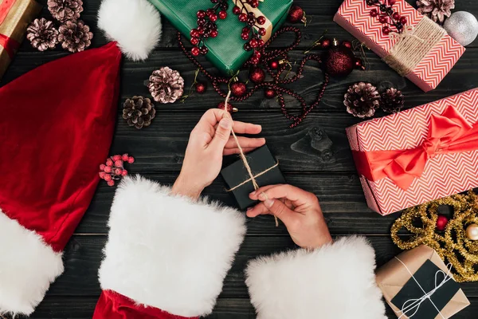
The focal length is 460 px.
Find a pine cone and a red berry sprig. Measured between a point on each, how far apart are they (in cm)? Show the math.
Pine cone: pixel (166, 85), depth ≈ 77.9 cm
Red berry sprig: pixel (115, 168), depth ≈ 78.9 cm
Offset in the image plane ≈ 16.8 cm
Depth offset = 78.9 − 77.9 = 1.0 cm
Straight-line distance = √(offset in the image plane² + depth offset²) = √(16.8² + 1.0²) = 16.8 cm
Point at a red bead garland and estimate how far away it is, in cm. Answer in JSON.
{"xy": [273, 74], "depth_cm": 80.1}
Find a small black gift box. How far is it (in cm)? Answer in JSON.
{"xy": [259, 172], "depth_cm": 73.7}
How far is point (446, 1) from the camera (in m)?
0.783
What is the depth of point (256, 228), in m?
0.806
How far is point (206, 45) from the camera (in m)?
0.733
